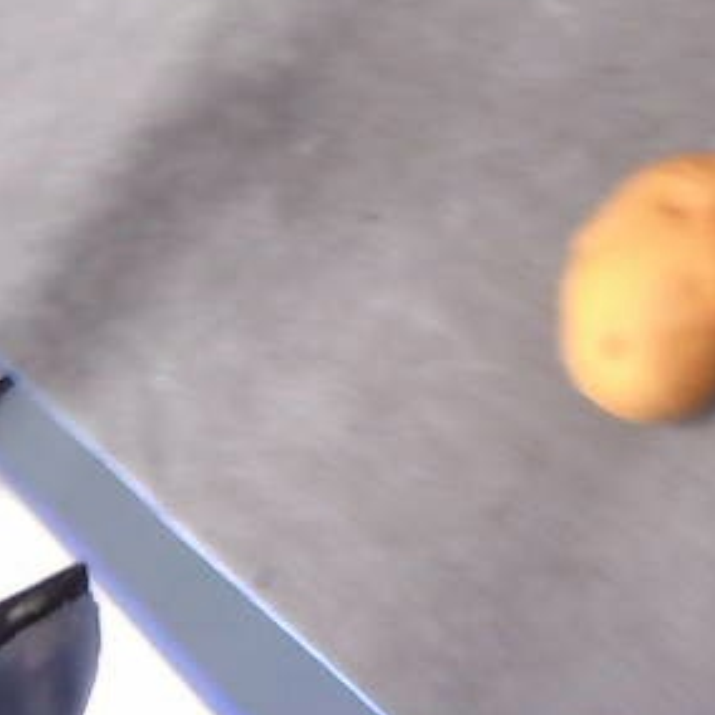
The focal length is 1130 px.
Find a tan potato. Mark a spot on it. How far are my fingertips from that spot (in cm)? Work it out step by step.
Where the fingertips would meet: pixel (497, 595), depth ≈ 13.4 cm
Tan potato: pixel (675, 268), depth ≈ 35.3 cm
Ahead = object depth - fingertip depth = 35.3 - 13.4 = 21.9 cm
Right of the fingertips ≈ 5.5 cm
Down from the fingertips ≈ -6.0 cm
Straight-line distance = √(ahead² + right² + down²) = √(21.9² + 5.5² + (-6.0)²) = 23.4 cm
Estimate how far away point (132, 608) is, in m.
0.477
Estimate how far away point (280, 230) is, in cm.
51.9
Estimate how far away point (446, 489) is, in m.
0.427
